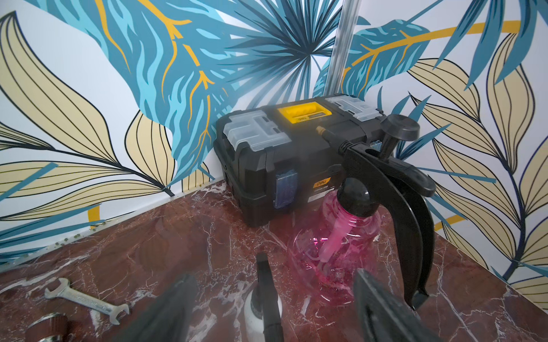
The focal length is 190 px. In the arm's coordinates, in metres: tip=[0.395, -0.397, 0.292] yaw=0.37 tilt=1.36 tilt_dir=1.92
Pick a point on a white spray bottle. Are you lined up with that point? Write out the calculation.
White spray bottle: pixel (262, 307)
Going straight down, the gripper lands at: (261, 333)
Offset right in the image ~ 0.001 m
Offset up in the image ~ 0.018 m
Image right, in the arm's axes = (cos(yaw), sin(yaw)) = (cos(0.37), sin(0.37)) = (0.932, 0.362)
Image up, in the arm's axes = (-sin(yaw), cos(yaw)) = (-0.362, 0.932)
Move = offset right * image right + offset up * image up = 0.001 * (0.932, 0.362) + 0.018 * (-0.362, 0.932) = (-0.006, 0.017) m
New position = tip + move = (0.395, -0.397) + (-0.006, 0.017) = (0.389, -0.380) m
Distance to move = sqrt((-0.006)**2 + 0.017**2) = 0.018 m
Lined up (within 0.02 m)? 0.018 < 0.02, so yes
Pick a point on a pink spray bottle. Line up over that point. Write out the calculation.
Pink spray bottle: pixel (335, 237)
Going straight down, the gripper lands at: (261, 333)
Offset right in the image ~ 0.100 m
Offset up in the image ~ 0.111 m
Image right, in the arm's axes = (cos(yaw), sin(yaw)) = (cos(0.37), sin(0.37)) = (0.932, 0.362)
Image up, in the arm's axes = (-sin(yaw), cos(yaw)) = (-0.362, 0.932)
Move = offset right * image right + offset up * image up = 0.100 * (0.932, 0.362) + 0.111 * (-0.362, 0.932) = (0.053, 0.140) m
New position = tip + move = (0.395, -0.397) + (0.053, 0.140) = (0.448, -0.257) m
Distance to move = sqrt(0.053**2 + 0.140**2) = 0.150 m
Lined up before moving (within 0.02 m)? 0.150 >= 0.02, so no
